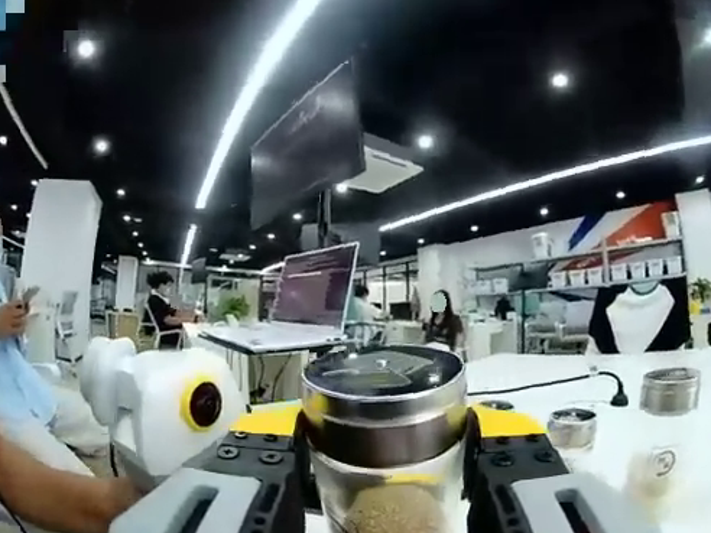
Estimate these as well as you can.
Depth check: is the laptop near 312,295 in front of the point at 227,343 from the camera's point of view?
no

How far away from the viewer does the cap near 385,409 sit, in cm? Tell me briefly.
7.7 cm, roughly.

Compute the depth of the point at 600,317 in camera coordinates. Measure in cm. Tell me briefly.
About 92.1 cm.

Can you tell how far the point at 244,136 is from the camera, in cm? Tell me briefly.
Somewhere near 310.9 cm.

